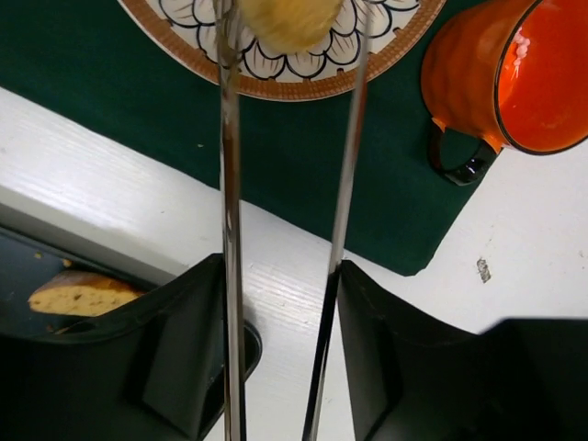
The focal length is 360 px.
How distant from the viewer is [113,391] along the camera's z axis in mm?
62

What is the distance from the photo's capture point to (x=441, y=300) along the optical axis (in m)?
0.354

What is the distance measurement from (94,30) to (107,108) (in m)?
0.043

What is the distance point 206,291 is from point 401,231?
20.9cm

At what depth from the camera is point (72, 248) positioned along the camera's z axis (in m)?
0.248

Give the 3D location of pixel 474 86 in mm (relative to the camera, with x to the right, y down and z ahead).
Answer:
(101, -77, 201)

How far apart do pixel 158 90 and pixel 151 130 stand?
26mm

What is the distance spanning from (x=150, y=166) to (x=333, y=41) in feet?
0.479

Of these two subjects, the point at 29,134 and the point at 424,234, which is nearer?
the point at 29,134

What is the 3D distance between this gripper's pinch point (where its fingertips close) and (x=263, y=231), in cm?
13.7

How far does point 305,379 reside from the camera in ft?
1.173

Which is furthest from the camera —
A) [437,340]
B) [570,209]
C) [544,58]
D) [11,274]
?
[570,209]

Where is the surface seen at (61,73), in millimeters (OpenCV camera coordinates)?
(-138, -89, 211)

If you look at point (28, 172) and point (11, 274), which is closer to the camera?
point (28, 172)

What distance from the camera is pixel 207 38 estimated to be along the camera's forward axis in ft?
0.667

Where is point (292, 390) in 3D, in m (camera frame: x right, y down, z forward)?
(-0.001, 0.167, 0.360)

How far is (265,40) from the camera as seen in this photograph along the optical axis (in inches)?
7.71

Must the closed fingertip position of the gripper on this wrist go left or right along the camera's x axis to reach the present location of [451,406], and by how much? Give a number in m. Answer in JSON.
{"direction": "right", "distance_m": 0.028}

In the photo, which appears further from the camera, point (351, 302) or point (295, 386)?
point (295, 386)

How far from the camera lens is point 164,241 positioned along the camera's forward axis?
0.272m

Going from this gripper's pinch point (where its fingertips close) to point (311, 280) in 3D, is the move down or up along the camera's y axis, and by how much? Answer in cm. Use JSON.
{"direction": "down", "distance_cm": 3.2}

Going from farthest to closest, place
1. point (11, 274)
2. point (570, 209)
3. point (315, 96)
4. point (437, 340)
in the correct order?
point (570, 209), point (11, 274), point (315, 96), point (437, 340)

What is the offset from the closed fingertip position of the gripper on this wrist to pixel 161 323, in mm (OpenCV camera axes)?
(-25, 6, -66)

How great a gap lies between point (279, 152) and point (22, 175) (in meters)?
0.171

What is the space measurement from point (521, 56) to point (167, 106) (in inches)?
9.63

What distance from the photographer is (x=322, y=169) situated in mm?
264

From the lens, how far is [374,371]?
0.080 m
